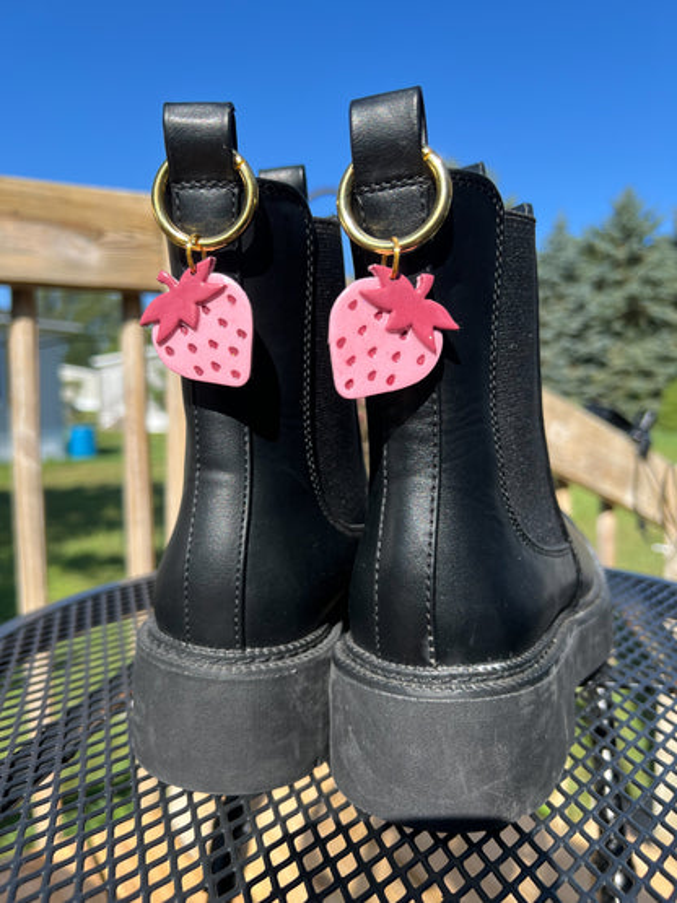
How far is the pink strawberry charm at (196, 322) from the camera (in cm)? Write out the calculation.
Endpoints: (207, 256), (207, 383)
Actual size ≈ 3.9 cm
Size in the image = 383 - 256 = 127 px
Focal length ≈ 580 px
Distance = focal length * actual size / size in the image = 580 * 3.9 / 127 = 17.8 cm
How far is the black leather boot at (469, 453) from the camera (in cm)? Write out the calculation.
Endpoints: (418, 88), (391, 822)
Actual size ≈ 22.9 cm
Size in the image = sqrt((418 - 391)^2 + (822 - 88)^2) = 734 px
Distance = focal length * actual size / size in the image = 580 * 22.9 / 734 = 18.1 cm
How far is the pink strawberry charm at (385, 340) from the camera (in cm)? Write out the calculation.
Endpoints: (377, 264), (377, 396)
Actual size ≈ 3.9 cm
Size in the image = 396 - 264 = 132 px
Distance = focal length * actual size / size in the image = 580 * 3.9 / 132 = 17.1 cm
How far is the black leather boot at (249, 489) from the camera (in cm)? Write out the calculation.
Endpoints: (228, 103), (189, 788)
Actual size ≈ 22.9 cm
Size in the image = sqrt((228 - 189)^2 + (788 - 103)^2) = 686 px
Distance = focal length * actual size / size in the image = 580 * 22.9 / 686 = 19.4 cm
